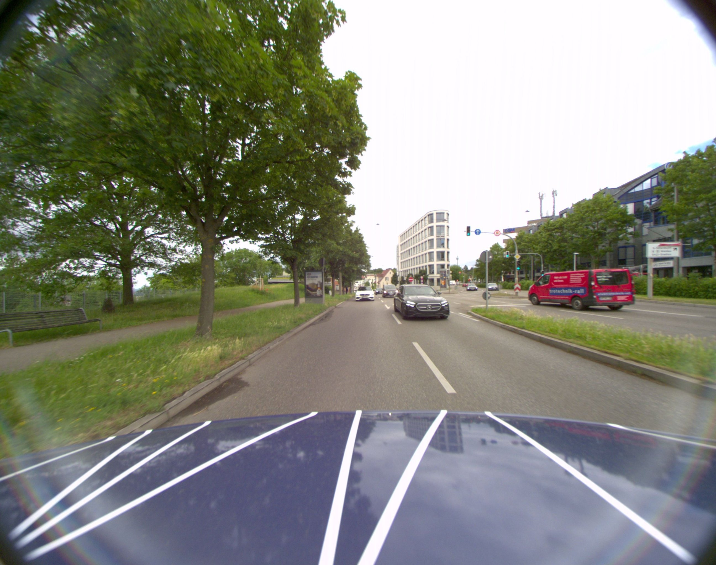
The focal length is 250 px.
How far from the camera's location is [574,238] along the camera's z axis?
39.1 meters

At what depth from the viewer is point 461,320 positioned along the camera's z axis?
11.9 metres

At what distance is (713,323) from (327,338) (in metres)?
14.1

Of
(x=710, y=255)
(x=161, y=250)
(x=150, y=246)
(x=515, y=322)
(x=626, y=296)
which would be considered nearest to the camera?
(x=515, y=322)

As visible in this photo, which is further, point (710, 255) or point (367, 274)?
point (367, 274)

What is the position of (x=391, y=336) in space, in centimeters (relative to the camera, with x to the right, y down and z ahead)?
(110, 177, 877)

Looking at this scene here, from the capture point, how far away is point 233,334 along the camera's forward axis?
7943 millimetres

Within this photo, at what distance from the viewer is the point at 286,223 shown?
279 inches

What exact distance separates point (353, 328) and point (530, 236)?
2609 inches

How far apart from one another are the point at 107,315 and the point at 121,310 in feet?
5.64

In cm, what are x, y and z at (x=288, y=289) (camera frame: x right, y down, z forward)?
(-987, 59, 3487)

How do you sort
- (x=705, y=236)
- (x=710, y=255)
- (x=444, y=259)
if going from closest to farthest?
(x=705, y=236)
(x=710, y=255)
(x=444, y=259)

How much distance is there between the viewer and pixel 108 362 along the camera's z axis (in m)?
5.08

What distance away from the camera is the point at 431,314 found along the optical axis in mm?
10912

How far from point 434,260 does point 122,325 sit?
6457 centimetres

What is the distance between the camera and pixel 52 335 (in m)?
7.46

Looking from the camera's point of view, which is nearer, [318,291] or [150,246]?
[150,246]

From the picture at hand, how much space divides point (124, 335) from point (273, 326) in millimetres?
4745

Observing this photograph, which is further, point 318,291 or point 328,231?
point 318,291

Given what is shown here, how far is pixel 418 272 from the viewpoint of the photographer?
252 feet

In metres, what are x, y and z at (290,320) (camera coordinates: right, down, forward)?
(-2.68, 1.37, 9.82)

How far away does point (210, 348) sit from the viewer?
6.12 meters

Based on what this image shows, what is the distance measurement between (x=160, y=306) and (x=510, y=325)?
1768 cm
